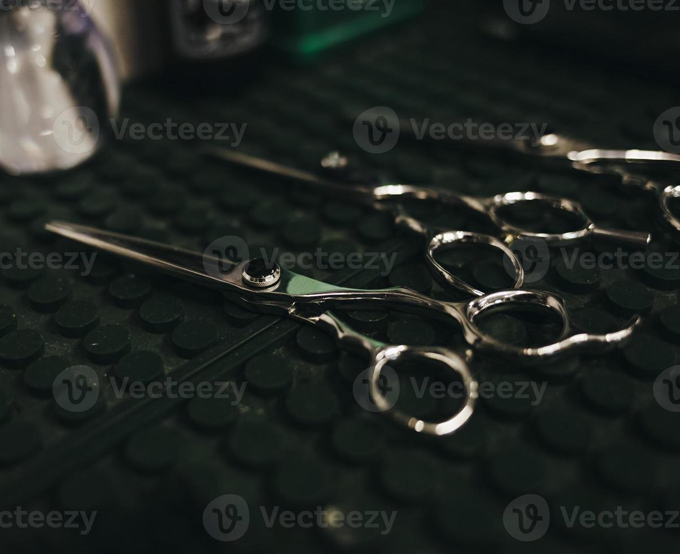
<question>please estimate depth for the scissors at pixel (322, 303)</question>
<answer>It's roughly 10.6 in from the lens.</answer>
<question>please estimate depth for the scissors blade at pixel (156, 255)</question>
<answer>It's roughly 11.2 in from the lens.</answer>
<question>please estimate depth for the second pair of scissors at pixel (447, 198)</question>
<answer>It's roughly 12.2 in from the lens.</answer>
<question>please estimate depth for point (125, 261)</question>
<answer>It's roughly 11.5 in from the lens.</answer>
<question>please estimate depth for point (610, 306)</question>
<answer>It's roughly 10.9 in from the lens.</answer>
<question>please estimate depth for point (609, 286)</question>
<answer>It's roughly 11.1 in from the lens.</answer>
